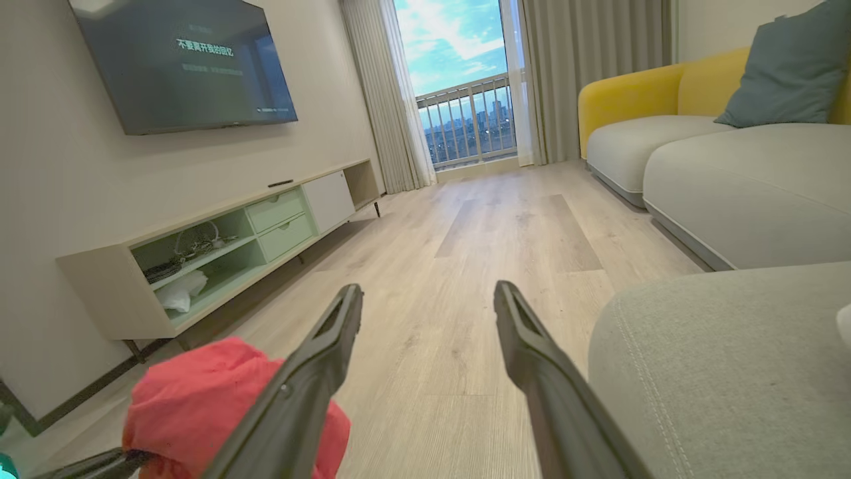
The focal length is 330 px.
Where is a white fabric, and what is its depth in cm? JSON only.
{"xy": [370, 48], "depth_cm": 350.1}
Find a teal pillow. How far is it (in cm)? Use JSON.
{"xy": [775, 87], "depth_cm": 119.2}
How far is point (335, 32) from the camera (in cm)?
326.2
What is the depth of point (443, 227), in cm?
214.2
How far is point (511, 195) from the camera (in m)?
2.53
